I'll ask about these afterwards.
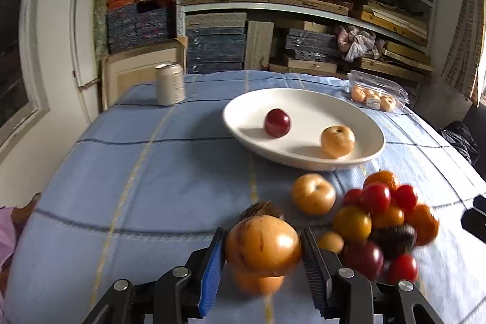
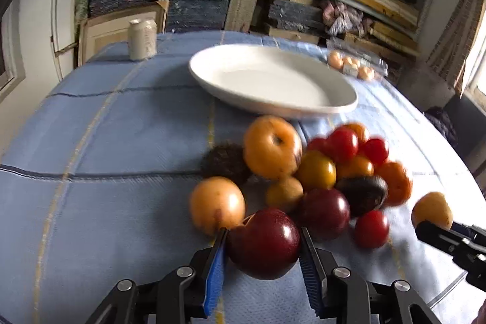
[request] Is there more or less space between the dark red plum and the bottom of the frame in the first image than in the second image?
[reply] more
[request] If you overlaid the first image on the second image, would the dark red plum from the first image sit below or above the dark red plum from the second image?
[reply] above
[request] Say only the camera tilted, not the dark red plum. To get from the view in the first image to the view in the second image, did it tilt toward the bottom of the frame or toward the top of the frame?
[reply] toward the top of the frame
